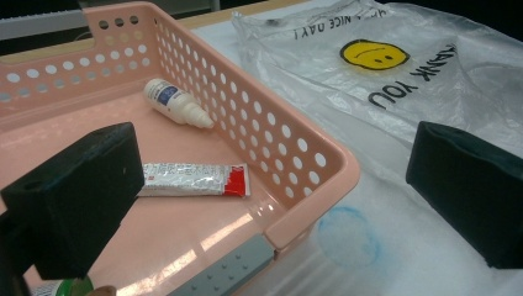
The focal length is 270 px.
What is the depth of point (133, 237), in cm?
18.4
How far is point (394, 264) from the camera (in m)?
0.181
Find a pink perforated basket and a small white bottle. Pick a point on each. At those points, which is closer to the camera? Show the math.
Pink perforated basket: pixel (72, 93), depth ≈ 28.3 cm
Small white bottle: pixel (169, 100), depth ≈ 25.3 cm
Compare the depths: 25.3 < 28.3
Answer: small white bottle
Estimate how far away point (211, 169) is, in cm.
21.7
